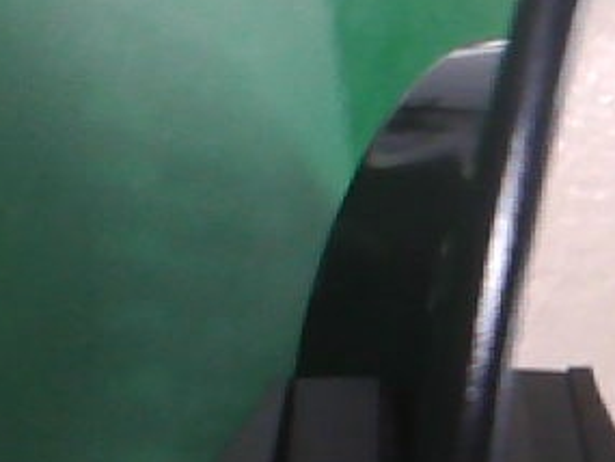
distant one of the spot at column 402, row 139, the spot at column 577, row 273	The spot at column 577, row 273.
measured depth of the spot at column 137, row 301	30.2 centimeters.
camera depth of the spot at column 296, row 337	34.3 centimeters.
